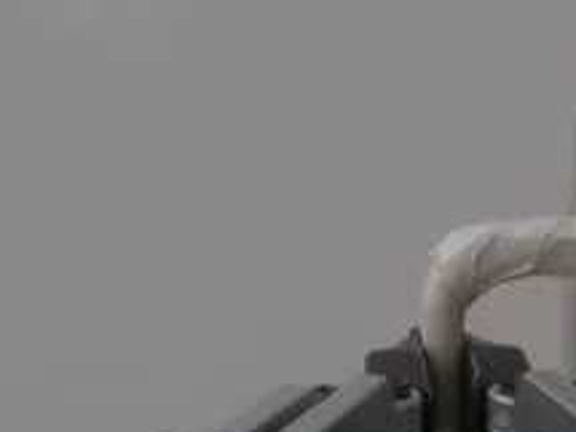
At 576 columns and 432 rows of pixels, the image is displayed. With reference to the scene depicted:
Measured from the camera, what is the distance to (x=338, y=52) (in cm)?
55.0

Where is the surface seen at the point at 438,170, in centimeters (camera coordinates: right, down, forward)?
(9.4, -2.8, 54.0)

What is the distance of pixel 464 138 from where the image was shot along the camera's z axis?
54.0cm

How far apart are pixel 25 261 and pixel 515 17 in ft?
1.093

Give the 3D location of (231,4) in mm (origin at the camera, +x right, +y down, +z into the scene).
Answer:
(-34, -134, 557)

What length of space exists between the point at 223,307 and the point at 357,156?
0.121 metres

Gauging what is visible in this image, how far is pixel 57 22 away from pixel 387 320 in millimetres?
274

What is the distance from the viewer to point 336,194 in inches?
21.33

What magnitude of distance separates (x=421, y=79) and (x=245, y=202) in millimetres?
134

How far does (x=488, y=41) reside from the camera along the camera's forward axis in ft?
1.781

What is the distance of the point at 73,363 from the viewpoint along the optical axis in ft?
1.750

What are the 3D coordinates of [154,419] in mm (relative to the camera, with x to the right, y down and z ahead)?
(-75, 117, 533)

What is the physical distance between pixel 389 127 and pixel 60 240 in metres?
0.208

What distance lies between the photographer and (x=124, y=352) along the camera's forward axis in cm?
53.4

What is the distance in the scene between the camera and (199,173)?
547 millimetres

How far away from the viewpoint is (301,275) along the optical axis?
53.7cm

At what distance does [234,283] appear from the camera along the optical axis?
538 mm

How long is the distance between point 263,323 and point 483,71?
0.205 meters
